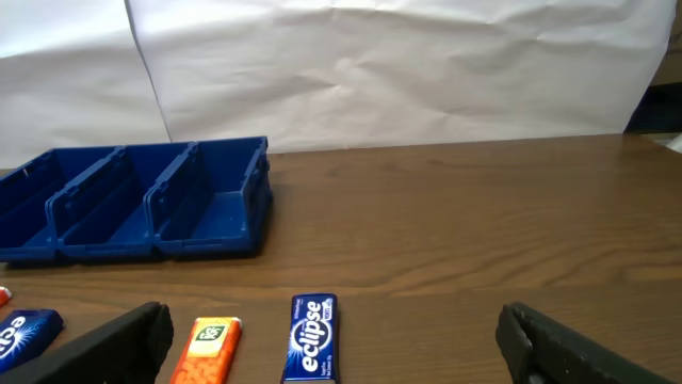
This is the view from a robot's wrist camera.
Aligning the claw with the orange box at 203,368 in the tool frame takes 10.1 cm to the left and 15.6 cm down.
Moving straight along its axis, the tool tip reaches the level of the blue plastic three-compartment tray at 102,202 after 28.2 cm.
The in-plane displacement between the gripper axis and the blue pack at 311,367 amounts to 2.1 cm to the left and 14.7 cm down.
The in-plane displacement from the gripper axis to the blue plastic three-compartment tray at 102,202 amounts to 28.8 cm to the left and 13.0 cm down.
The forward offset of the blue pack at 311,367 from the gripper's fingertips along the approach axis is 8.3 cm.
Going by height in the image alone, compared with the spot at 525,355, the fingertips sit higher.
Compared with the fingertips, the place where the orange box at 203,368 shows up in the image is lower.
